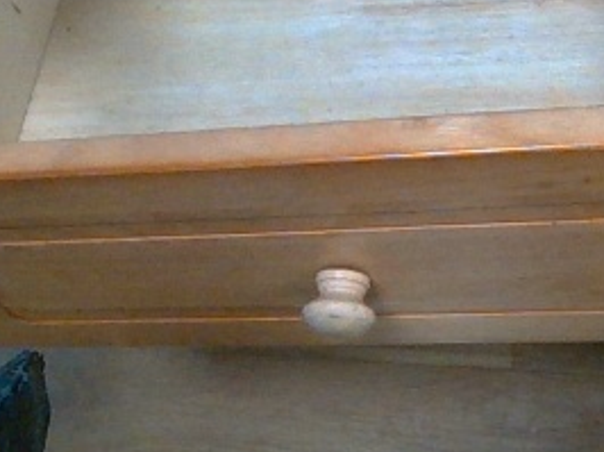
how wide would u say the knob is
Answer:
2.0 centimetres
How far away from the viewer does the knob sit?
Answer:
30.1 centimetres
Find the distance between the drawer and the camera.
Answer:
24.5 centimetres
